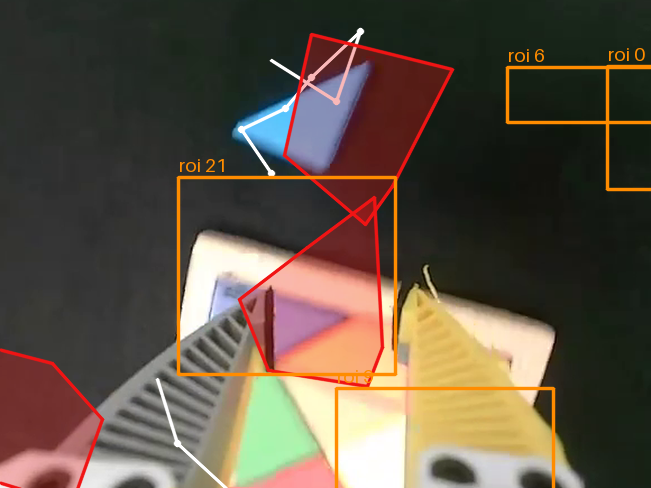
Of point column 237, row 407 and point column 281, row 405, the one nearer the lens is point column 237, row 407.
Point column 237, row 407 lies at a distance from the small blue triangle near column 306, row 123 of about 4.3 in.
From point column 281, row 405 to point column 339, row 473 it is 1.3 in.
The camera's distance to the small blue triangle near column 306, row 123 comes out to 7.1 in.
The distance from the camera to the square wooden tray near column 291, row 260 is 7.5 in.
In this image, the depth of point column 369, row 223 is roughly 7.2 in.
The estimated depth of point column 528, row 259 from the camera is 6.8 in.
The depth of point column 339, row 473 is 7.7 in.
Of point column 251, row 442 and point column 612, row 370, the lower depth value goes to point column 612, row 370.
